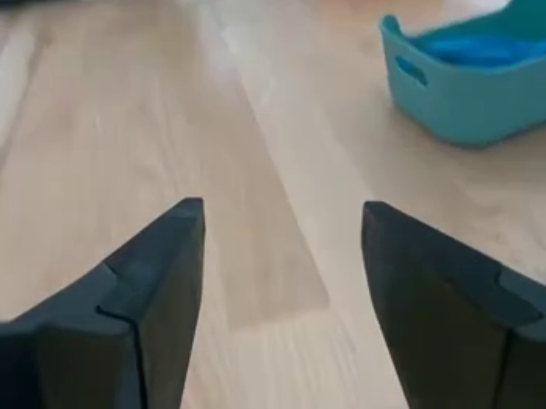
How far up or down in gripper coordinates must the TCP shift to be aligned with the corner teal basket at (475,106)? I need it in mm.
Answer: The up/down offset of the corner teal basket at (475,106) from the tool axis, in the tool frame, is 30 mm down.
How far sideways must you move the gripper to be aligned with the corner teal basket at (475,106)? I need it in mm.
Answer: Should be 122 mm right.
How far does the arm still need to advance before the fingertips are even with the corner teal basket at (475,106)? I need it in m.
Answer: The corner teal basket at (475,106) is 0.176 m ahead.
